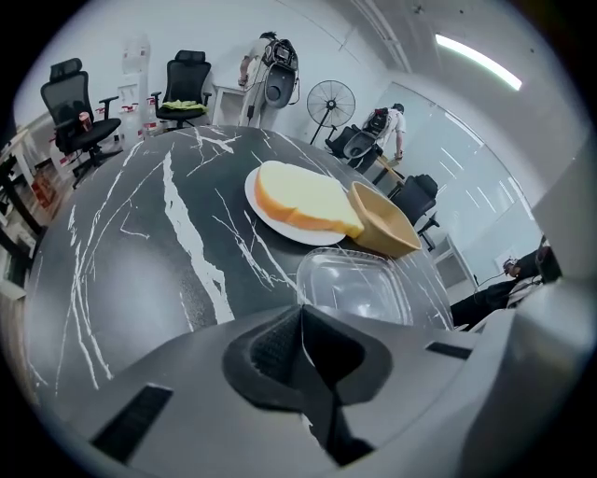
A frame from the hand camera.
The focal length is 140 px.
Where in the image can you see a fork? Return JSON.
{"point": null}

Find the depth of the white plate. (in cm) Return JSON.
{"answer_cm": 14.1}

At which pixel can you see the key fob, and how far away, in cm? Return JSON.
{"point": null, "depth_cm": null}

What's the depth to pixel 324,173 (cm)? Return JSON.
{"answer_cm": 30.3}

